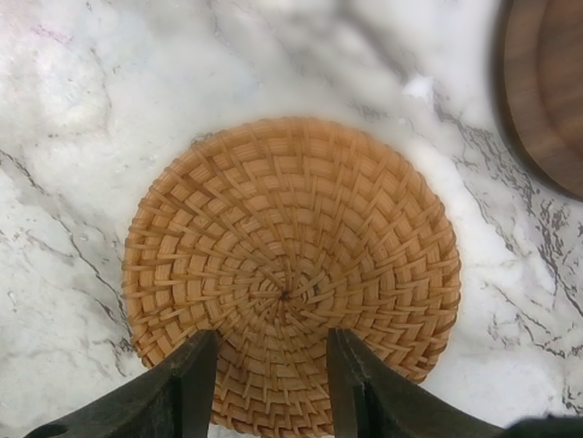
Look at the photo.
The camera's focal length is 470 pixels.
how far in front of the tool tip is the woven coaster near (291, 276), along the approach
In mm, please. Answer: 14
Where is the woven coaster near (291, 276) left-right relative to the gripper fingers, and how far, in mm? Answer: 7 to the right
